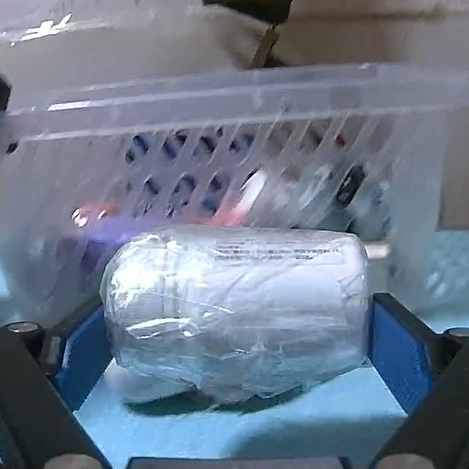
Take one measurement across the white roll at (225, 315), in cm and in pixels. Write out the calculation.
Physical size ≈ 5.8 cm
Edge pixels: (105, 310), (367, 321)
Apparent size = √((367 − 105)² + (321 − 310)²) = 262 px
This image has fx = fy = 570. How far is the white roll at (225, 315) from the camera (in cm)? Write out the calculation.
Depth = focal length × physical size / apparent size = 570 × 5.8 / 262 = 12.6 cm
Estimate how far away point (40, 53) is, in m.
1.038
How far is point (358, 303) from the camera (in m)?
0.120
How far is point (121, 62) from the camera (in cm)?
105.8
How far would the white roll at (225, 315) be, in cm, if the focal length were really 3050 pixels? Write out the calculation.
Depth = focal length × physical size / apparent size = 3050 × 5.8 / 262 = 67.5 cm
